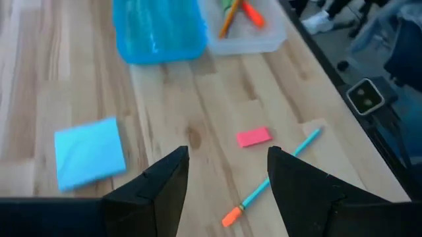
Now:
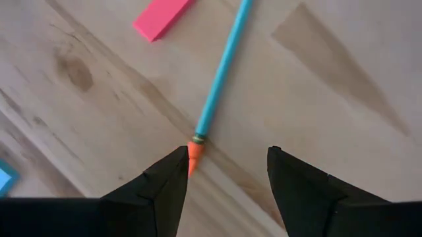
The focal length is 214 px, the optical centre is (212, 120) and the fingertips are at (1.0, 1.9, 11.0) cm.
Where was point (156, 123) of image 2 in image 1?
[221, 187]
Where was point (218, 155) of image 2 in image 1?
[246, 224]
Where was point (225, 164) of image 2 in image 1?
[247, 232]
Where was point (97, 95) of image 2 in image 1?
[197, 155]
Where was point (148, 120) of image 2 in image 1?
[217, 183]
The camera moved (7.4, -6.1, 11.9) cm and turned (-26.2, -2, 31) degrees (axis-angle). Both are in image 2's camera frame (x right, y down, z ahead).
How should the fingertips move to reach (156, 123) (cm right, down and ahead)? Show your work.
In image 1: (221, 187)
Lens distortion: small
Without the rotation = (221, 187) rotated by (26.2, 2, -31) degrees = (235, 76)
Parallax in x = 235 − 156 = 79 px
Pixels from centre = 235 − 212 = 23 px
Depth = (focal length × move right − pixels from centre × move ahead) ÷ parallax = (214 × 7.4 − 23 × 11.9) ÷ 79 = (1583.6 − 273.7) ÷ 79 = 1309.9 ÷ 79 = 16.6 cm
Right of the camera = (x − centre x) × depth ÷ focal length = (156 − 212) × 16.6 ÷ 214 = -4.3 cm
Down from the camera = (y − centre y) × depth ÷ focal length = (123 − 120) × 16.6 ÷ 214 = 0.2 cm
Offset = (right, down, depth) − fingertips = (-4.3, 0.2, 16.6) − (1.0, 1.9, 11.0) = (-5.3, -1.7, 5.6) cm
Between the fingers? no
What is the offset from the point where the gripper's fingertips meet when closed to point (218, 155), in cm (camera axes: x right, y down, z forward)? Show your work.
In image 1: (246, 224)
Lens distortion: small
Without the rotation = (246, 224) rotated by (26.2, 2, -31) degrees = (271, 93)
Parallax in y = 93 − 155 = -62 px
Pixels from centre = 93 − 120 = -27 px
Depth = (focal length × move down − pixels from centre × move ahead) ÷ parallax = (214 × (-6.1) − (-27) × 11.9) ÷ (-62) = (-1305.4 − (-321.3)) ÷ (-62) = -984.1 ÷ (-62) = 15.9 cm
Right of the camera = (x − centre x) × depth ÷ focal length = (218 − 212) × 15.9 ÷ 214 = 0.4 cm
Down from the camera = (y − centre y) × depth ÷ focal length = (155 − 120) × 15.9 ÷ 214 = 2.6 cm
Offset = (right, down, depth) − fingertips = (0.4, 2.6, 15.9) − (1.0, 1.9, 11.0) = (-0.6, 0.7, 4.9) cm
Between the fingers? no
